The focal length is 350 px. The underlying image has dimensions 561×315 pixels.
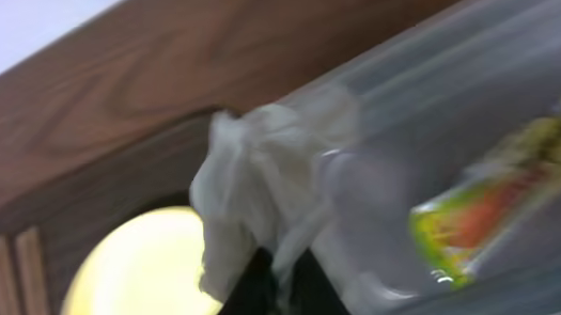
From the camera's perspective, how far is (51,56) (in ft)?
1.163

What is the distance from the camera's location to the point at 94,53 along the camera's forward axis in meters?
0.337

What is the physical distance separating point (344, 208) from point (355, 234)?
0.018 m

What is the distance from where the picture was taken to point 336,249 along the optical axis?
0.233 metres

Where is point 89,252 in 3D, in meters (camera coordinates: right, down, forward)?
(-0.163, 0.081, 0.293)

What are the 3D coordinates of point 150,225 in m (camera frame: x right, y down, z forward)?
(-0.100, 0.052, 0.264)

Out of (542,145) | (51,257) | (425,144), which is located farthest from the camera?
(51,257)

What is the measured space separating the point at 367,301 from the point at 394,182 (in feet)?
0.258

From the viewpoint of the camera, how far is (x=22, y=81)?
1.181ft

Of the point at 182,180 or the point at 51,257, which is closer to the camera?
the point at 182,180

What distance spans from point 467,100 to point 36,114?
1.278 ft

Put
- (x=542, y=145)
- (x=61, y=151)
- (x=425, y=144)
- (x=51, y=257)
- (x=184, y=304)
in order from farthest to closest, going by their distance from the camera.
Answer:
1. (x=61, y=151)
2. (x=51, y=257)
3. (x=184, y=304)
4. (x=425, y=144)
5. (x=542, y=145)

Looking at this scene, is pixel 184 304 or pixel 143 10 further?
pixel 143 10

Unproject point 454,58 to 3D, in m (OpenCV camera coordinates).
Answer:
(0.120, -0.068, 0.237)

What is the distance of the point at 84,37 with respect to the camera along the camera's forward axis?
34.5 centimetres

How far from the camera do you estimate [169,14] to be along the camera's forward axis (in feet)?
1.043

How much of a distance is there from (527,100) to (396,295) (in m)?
0.148

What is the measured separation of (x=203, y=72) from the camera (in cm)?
29.6

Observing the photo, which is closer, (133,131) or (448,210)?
(448,210)

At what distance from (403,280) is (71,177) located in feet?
0.938

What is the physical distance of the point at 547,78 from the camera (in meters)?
0.219

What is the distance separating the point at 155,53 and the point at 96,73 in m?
0.068

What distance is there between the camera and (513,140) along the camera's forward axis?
196 mm
